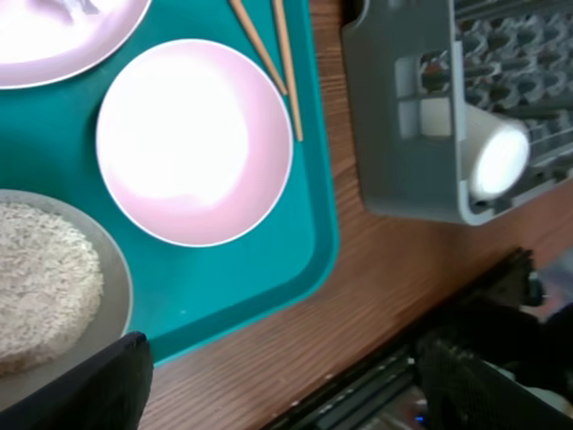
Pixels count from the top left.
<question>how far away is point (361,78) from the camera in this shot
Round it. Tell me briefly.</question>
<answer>Somewhere near 32 cm.</answer>
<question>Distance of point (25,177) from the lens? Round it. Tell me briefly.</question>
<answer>Point (25,177) sits about 22 cm away.</answer>
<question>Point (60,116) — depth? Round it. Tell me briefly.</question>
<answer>It's 23 cm away.</answer>
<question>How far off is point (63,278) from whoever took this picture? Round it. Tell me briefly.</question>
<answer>23 cm or so.</answer>
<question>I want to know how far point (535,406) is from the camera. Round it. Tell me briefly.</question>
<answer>It's roughly 6 cm from the lens.</answer>
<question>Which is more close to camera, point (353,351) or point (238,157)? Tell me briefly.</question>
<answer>Pretty sure it's point (238,157).</answer>
